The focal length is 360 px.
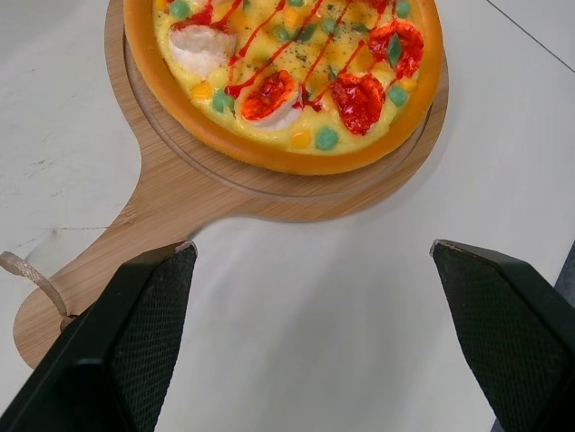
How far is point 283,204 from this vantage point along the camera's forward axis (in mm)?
181

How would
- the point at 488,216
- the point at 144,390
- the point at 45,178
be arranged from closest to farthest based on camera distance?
the point at 144,390
the point at 45,178
the point at 488,216

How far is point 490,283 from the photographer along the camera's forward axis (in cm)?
7.5

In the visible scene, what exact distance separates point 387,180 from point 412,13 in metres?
0.101

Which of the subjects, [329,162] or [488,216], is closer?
[329,162]

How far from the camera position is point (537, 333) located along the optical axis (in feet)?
0.204

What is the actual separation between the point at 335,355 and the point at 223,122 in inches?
4.99

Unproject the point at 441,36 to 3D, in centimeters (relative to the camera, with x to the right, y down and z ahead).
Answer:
(9.1, -10.6, 20.9)

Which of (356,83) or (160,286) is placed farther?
(356,83)

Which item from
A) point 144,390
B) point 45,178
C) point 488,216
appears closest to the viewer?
point 144,390

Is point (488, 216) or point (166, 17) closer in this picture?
point (166, 17)

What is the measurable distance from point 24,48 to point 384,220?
0.682 feet

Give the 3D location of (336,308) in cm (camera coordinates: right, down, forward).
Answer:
(2.5, 4.7, 18.1)

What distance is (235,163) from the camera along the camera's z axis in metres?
0.181

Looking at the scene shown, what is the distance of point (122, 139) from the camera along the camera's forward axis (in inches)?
7.06

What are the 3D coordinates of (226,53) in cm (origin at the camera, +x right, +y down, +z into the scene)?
(-2.9, -7.7, 16.9)

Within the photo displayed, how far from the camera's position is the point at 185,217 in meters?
0.170

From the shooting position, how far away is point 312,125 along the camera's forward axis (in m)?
0.177

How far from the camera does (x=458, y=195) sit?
0.209 m

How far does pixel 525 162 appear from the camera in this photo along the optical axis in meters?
0.223

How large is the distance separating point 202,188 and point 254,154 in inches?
1.21

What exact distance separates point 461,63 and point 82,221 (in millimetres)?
242
